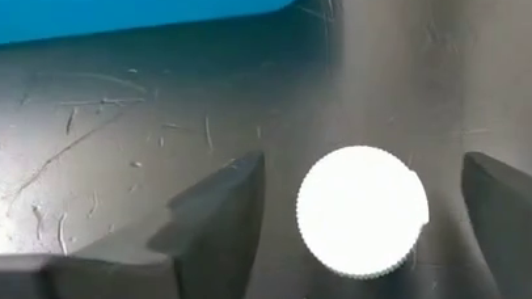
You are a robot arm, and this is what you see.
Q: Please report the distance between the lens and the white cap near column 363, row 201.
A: 9 centimeters
